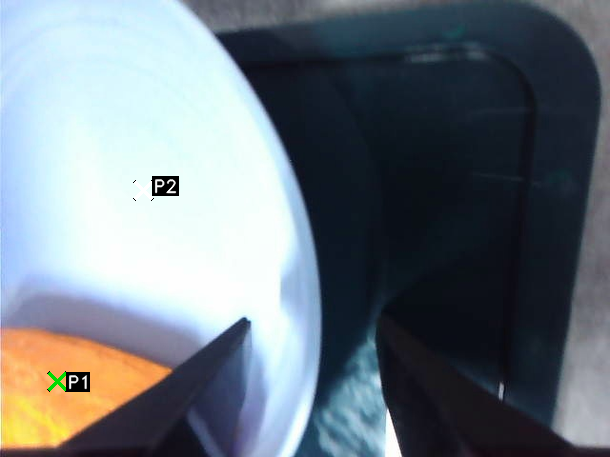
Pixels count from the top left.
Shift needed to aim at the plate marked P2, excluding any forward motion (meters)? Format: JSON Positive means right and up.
{"right_m": -0.062, "up_m": 0.028}
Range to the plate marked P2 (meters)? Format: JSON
{"estimate_m": 0.155}
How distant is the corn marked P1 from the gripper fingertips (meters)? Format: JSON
{"estimate_m": 0.094}
